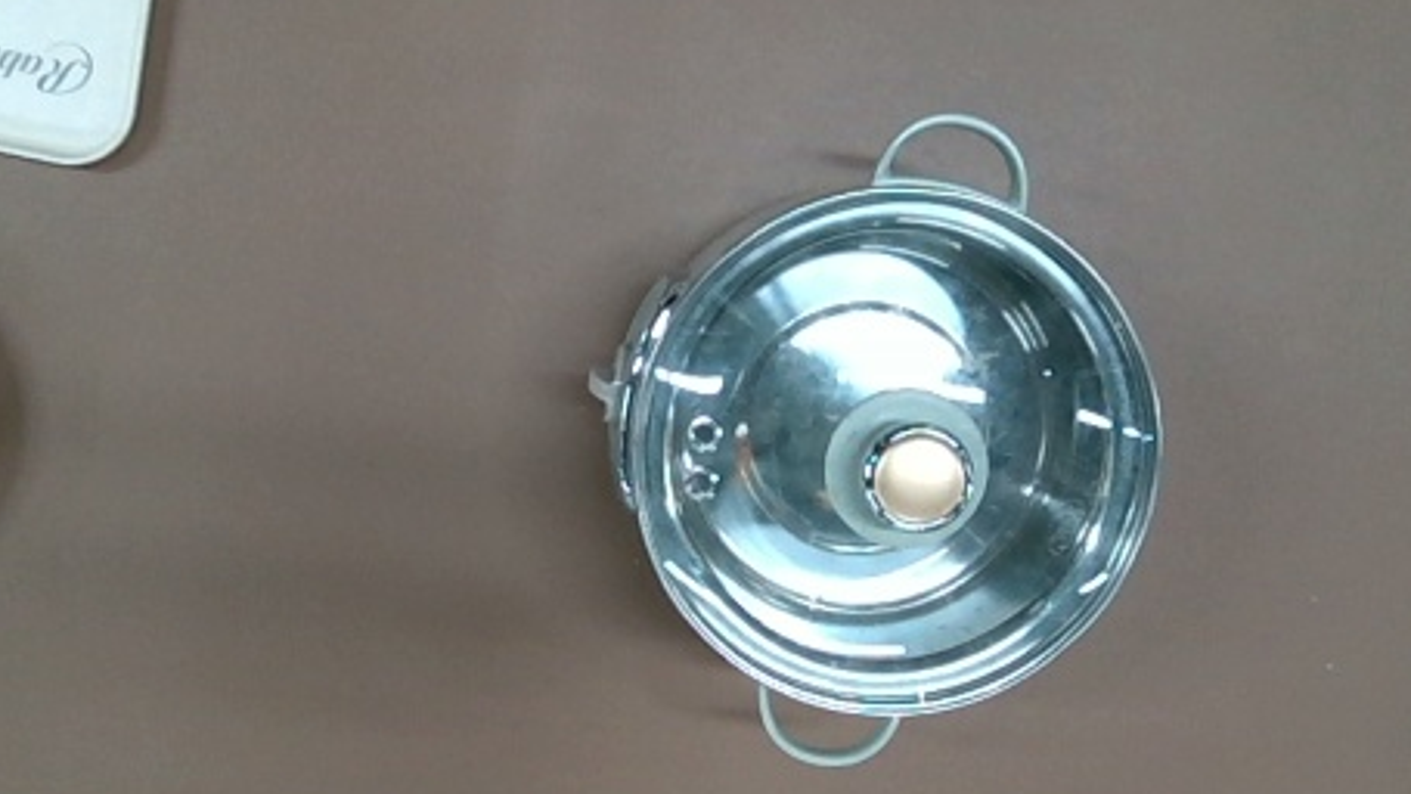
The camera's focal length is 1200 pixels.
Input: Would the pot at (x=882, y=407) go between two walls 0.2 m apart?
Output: No.
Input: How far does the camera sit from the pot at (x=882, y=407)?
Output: 50.8 cm.
